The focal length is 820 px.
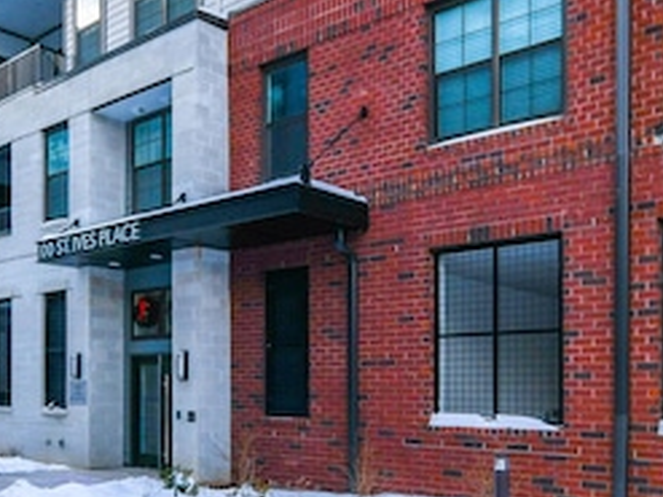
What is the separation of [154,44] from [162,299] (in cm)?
460

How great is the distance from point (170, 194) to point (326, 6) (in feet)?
14.4

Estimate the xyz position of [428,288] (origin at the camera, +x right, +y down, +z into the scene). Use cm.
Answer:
(122, 53, 1114)

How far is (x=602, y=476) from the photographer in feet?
31.2

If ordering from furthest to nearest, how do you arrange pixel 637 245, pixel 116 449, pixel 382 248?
pixel 116 449
pixel 382 248
pixel 637 245

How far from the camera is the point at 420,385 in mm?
11048

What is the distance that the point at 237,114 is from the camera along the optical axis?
1369 cm

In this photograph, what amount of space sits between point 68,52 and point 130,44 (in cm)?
332

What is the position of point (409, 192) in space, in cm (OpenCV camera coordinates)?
(99, -77, 1139)

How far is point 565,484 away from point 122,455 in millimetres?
8725

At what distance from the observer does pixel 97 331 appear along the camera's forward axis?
1506 cm

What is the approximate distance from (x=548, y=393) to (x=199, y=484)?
532 cm

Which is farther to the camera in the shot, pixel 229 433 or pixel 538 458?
pixel 229 433

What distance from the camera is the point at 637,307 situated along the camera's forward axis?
31.0ft

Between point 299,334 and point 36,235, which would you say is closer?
point 299,334

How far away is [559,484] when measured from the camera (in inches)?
386

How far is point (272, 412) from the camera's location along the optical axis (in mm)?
12762

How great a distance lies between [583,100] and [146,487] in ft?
25.0

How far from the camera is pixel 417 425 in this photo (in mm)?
10992

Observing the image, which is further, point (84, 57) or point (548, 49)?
point (84, 57)

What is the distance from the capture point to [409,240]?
11.3 metres

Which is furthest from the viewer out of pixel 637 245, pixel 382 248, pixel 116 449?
pixel 116 449

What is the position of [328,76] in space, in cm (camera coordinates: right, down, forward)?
(-10, -259, 1247)
